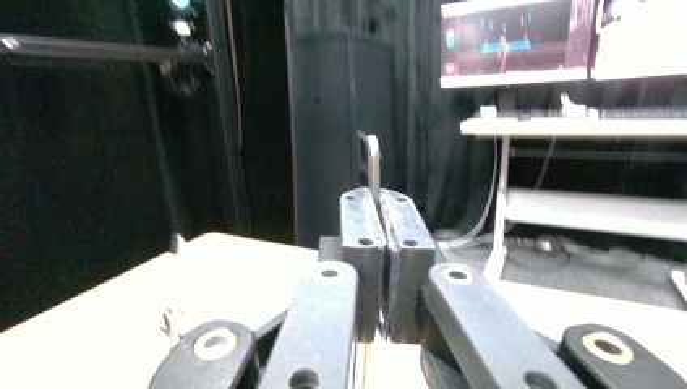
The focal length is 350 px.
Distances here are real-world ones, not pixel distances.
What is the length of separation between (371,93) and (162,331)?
1.48m

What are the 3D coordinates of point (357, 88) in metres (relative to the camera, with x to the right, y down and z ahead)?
(0.063, -0.468, 1.554)

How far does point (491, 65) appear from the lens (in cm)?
156.9

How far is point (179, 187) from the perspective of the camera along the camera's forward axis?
1433 millimetres

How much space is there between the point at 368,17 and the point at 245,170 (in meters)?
1.16

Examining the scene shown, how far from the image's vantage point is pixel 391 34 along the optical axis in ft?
6.49

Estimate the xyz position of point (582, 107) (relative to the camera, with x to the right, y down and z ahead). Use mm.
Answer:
(967, -350, 1411)

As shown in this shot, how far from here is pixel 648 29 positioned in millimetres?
1287

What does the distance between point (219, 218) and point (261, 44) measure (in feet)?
2.55

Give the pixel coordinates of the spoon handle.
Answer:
(371, 166)

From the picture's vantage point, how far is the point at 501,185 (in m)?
1.63

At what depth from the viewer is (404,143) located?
6.852ft

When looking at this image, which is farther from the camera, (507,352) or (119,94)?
(119,94)

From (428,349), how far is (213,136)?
62.67 inches

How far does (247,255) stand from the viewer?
2.049 ft

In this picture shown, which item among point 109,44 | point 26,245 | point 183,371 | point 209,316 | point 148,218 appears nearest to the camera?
point 183,371

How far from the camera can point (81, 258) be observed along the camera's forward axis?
1.14m
